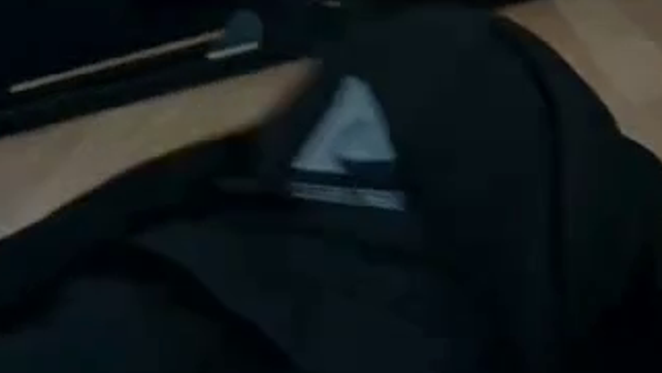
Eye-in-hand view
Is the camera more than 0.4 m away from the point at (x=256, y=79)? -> yes
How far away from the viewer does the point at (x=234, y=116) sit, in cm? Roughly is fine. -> Depth: 59 cm.
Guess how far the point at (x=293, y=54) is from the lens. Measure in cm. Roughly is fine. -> About 67 cm.
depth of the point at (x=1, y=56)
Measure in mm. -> Maybe 1524 mm.
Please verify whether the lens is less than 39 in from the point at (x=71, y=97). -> yes
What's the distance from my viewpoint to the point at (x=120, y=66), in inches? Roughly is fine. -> The depth is 30 in.
